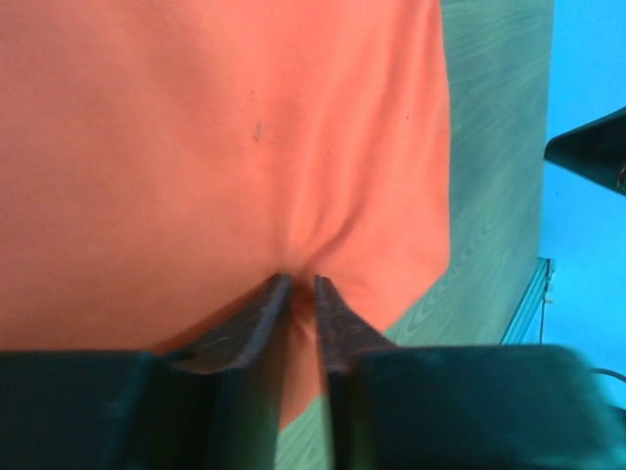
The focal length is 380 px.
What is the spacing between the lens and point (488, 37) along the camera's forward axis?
0.297 meters

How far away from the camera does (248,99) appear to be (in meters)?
0.112

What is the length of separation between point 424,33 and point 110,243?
0.160 metres

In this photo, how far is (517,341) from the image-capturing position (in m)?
0.570

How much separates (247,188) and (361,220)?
0.196ft

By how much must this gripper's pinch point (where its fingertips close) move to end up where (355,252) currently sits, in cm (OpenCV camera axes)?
(2.3, -1.1, 1.2)

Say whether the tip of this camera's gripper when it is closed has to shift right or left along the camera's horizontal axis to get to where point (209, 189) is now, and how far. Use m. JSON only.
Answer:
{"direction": "left", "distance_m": 0.024}

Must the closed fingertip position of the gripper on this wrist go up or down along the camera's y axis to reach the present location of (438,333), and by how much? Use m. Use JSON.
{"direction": "down", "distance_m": 0.059}

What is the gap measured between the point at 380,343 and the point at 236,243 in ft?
0.187

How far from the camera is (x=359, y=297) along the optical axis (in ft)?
0.559

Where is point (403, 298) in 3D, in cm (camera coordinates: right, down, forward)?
(4.7, 3.1, 20.4)

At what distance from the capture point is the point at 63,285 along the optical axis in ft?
0.277

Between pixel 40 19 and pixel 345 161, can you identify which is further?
pixel 345 161

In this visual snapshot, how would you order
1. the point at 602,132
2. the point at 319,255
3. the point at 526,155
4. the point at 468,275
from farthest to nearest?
the point at 526,155, the point at 468,275, the point at 602,132, the point at 319,255

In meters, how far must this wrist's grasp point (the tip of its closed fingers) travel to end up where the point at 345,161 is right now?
0.051

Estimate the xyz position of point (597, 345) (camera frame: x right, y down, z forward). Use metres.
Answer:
(0.499, 0.185, 0.671)

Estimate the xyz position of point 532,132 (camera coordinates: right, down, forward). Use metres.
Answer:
(0.261, -0.130, 0.457)

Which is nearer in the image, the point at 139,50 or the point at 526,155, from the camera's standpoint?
the point at 139,50

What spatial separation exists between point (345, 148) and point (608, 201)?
1.920 feet

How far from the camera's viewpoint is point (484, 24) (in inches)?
11.24

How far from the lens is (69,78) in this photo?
7.9cm

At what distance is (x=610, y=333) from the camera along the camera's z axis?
646 mm

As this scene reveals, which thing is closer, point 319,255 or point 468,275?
point 319,255

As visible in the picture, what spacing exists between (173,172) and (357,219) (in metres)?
0.081

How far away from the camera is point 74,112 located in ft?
0.265

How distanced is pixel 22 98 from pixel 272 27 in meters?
0.070

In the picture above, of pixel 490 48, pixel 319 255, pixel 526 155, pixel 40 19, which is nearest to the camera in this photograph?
pixel 40 19
